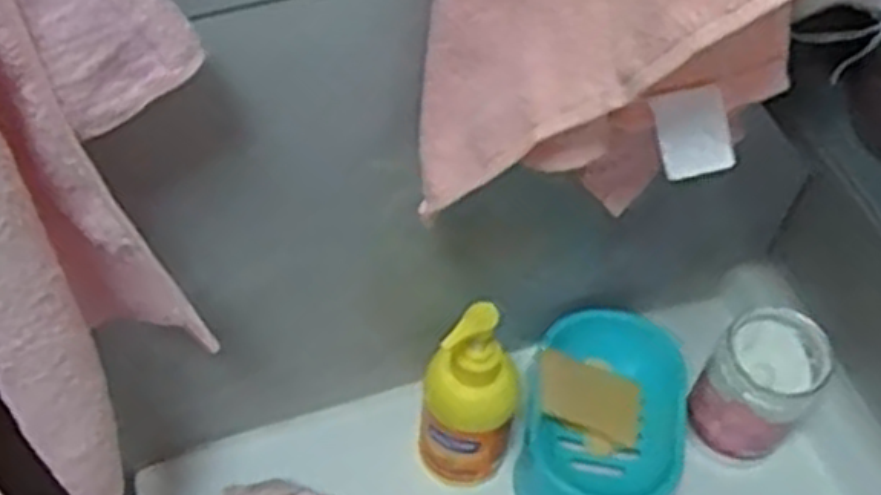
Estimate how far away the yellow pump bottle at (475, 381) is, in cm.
67.0
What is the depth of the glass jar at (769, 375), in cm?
72.2
